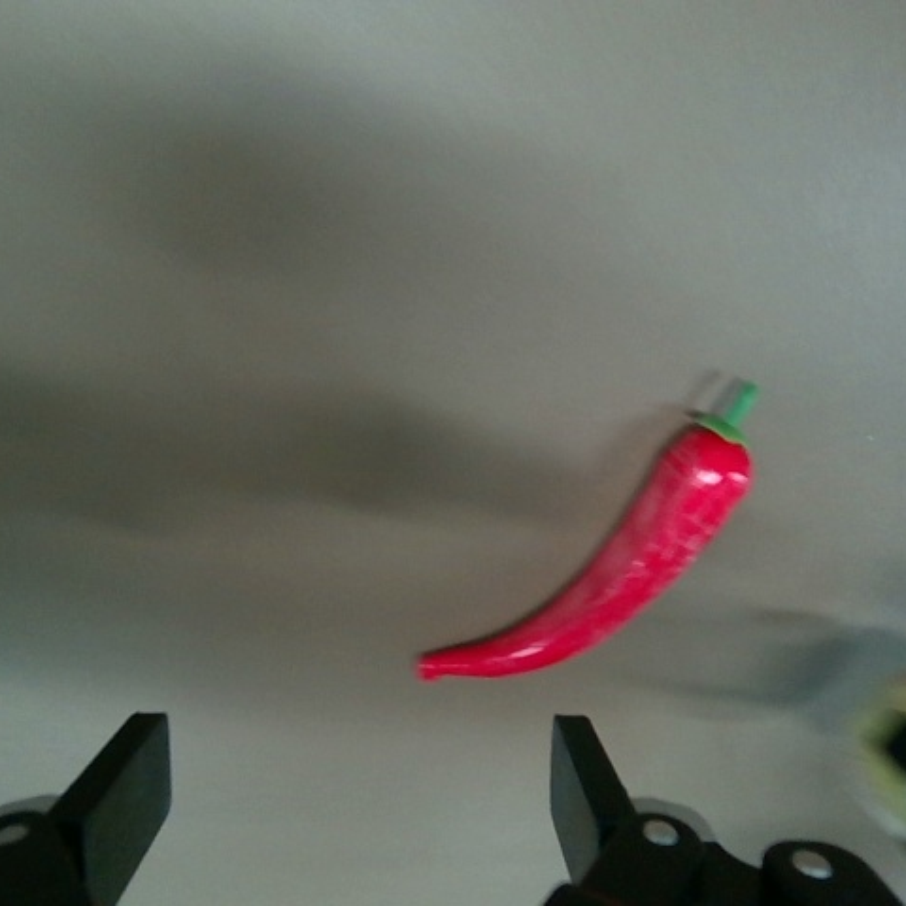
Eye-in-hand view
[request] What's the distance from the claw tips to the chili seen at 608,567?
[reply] approx. 16.4 centimetres
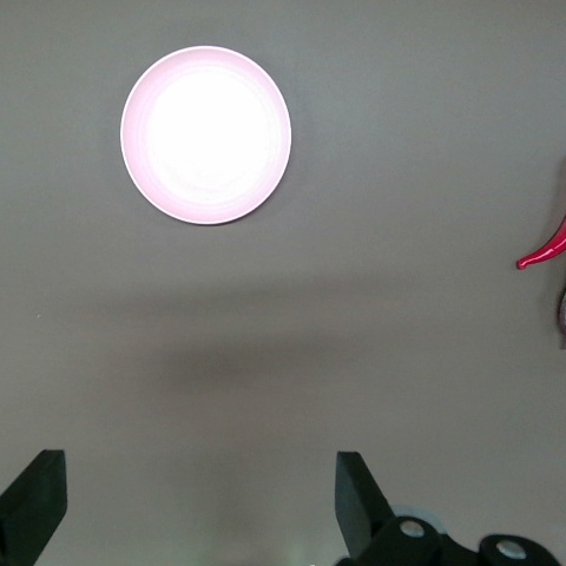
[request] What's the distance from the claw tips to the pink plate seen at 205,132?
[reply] approx. 44.7 centimetres
